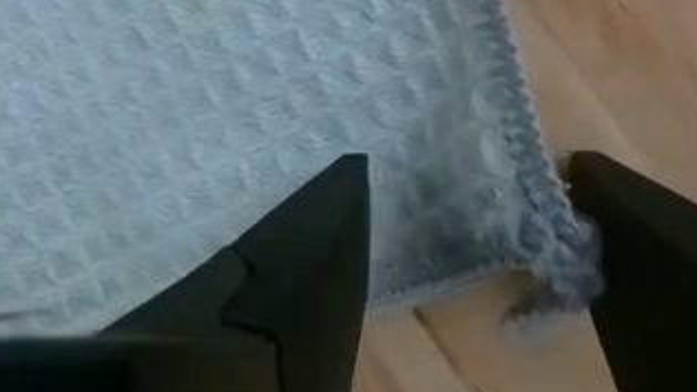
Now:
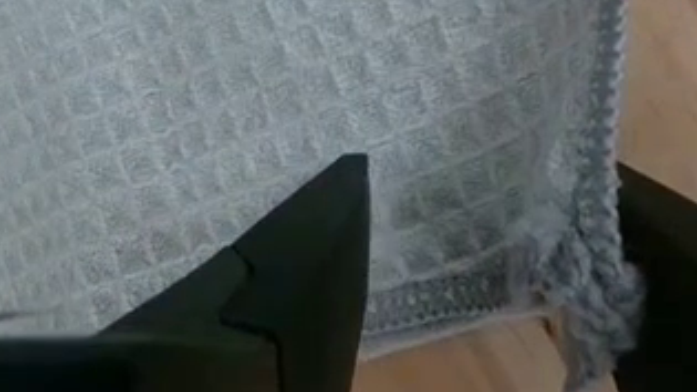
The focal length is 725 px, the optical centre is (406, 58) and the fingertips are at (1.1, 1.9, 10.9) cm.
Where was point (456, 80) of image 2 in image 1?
[322, 87]
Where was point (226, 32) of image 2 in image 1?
[103, 55]
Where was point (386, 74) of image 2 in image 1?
[254, 84]
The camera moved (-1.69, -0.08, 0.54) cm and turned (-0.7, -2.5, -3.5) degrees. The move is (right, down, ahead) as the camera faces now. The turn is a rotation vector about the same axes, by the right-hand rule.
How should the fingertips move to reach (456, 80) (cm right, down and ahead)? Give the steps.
In image 1: (322, 87)
Lens distortion: small
With the camera's turn undone = (322, 87) rotated by (0.7, 2.5, 3.5) degrees = (353, 74)
Disparity in x = 353 − 456 = -103 px
Pixels from centre = 353 − 406 = -53 px
Depth = (focal length × move right − pixels from centre × move ahead) / disparity = (725 × (-1.69) − (-53) × 0.54) / (-103) = (-1225.25 − (-28.62)) / (-103) = -1196.63 / (-103) = 11.6 cm
Right of the camera = (x − centre x) × depth / focal length = (456 − 406) × 11.6 / 725 = 0.8 cm
Down from the camera = (y − centre y) × depth / focal length = (80 − 58) × 11.6 / 725 = 0.4 cm
From the fingertips = (right, down, depth) − fingertips = (0.8, 0.4, 11.6) − (1.1, 1.9, 10.9) = (-0.3, -1.5, 0.7) cm
Would closing now pinch that exact spot? maybe
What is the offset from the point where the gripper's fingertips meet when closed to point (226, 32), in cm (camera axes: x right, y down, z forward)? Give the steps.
In image 1: (103, 55)
Lens distortion: small
With the camera's turn undone = (103, 55) rotated by (0.7, 2.5, 3.5) degrees = (140, 29)
Disparity in x = 140 − 226 = -86 px
Pixels from centre = 140 − 406 = -266 px
Depth = (focal length × move right − pixels from centre × move ahead) / disparity = (725 × (-1.69) − (-266) × 0.54) / (-86) = (-1225.25 − (-143.64)) / (-86) = -1081.61 / (-86) = 12.6 cm
Right of the camera = (x − centre x) × depth / focal length = (226 − 406) × 12.6 / 725 = -3.1 cm
Down from the camera = (y − centre y) × depth / focal length = (32 − 58) × 12.6 / 725 = -0.5 cm
From the fingertips = (right, down, depth) − fingertips = (-3.1, -0.5, 12.6) − (1.1, 1.9, 10.9) = (-4.2, -2.4, 1.7) cm
Would closing now pinch that exact spot? no
